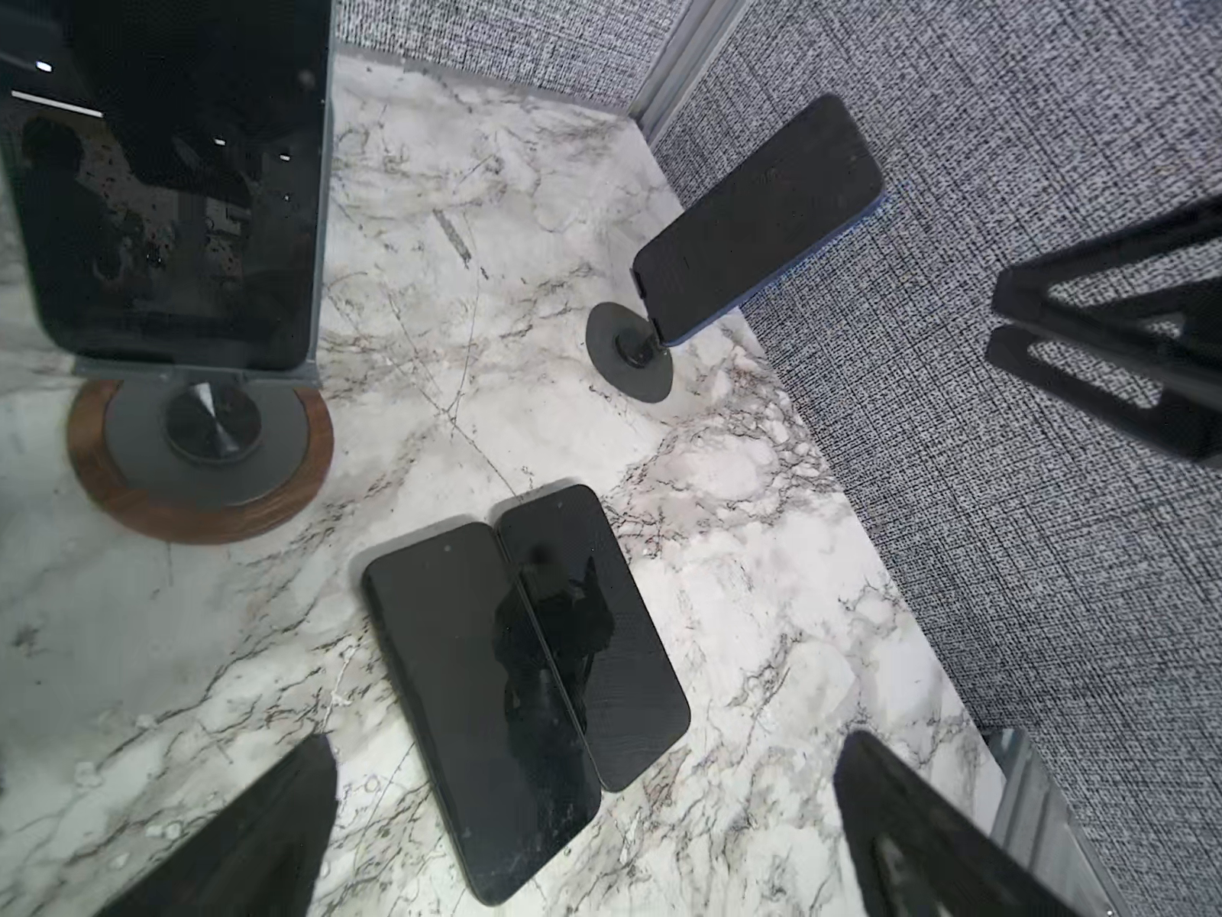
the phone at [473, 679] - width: 2.8 inches
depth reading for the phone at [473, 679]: 9.4 inches
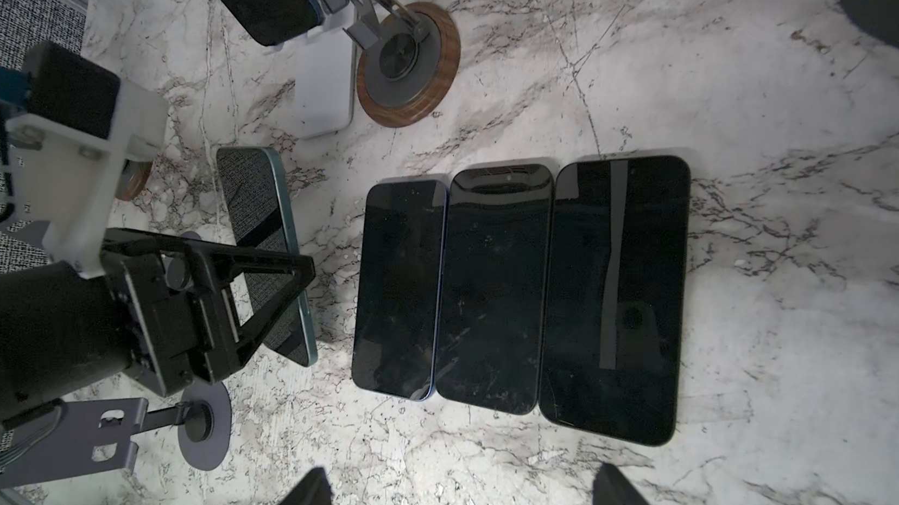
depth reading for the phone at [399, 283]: 10.4 inches
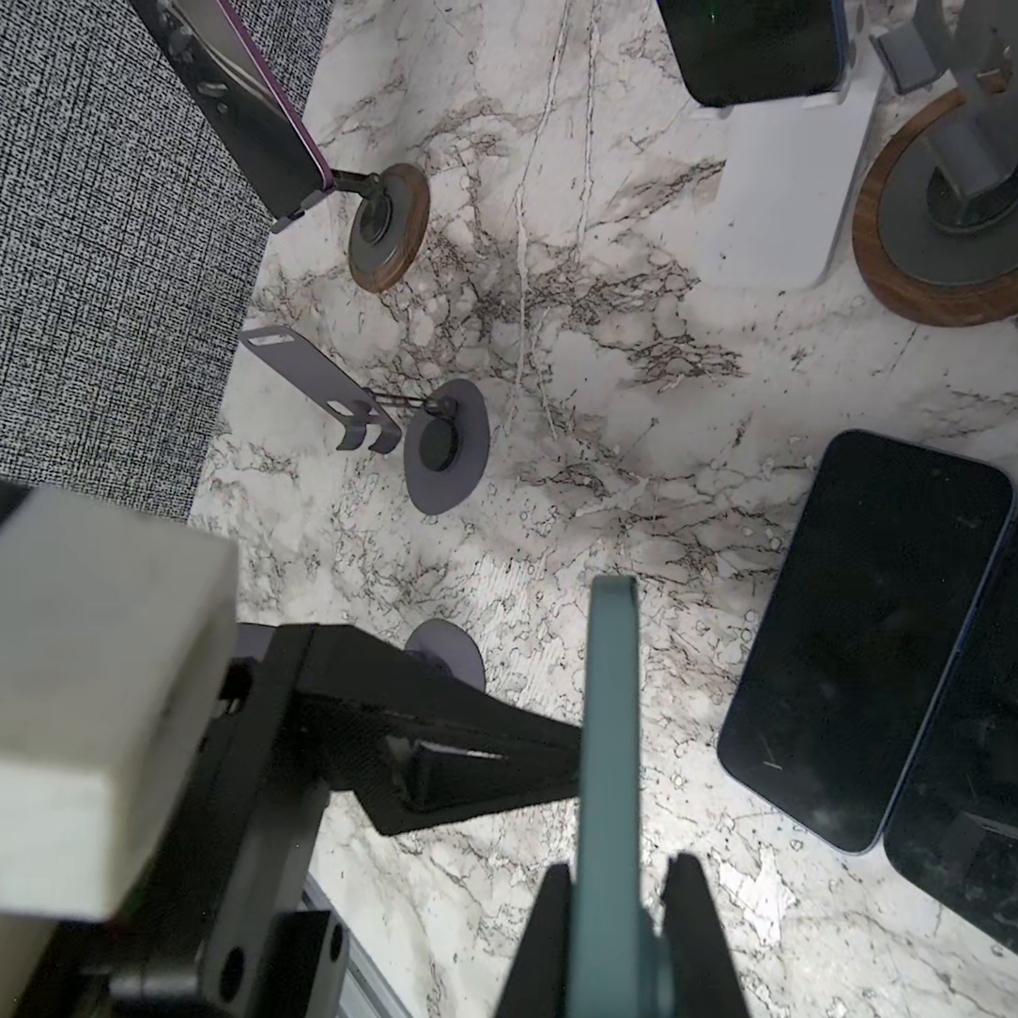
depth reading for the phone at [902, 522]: 9.5 inches
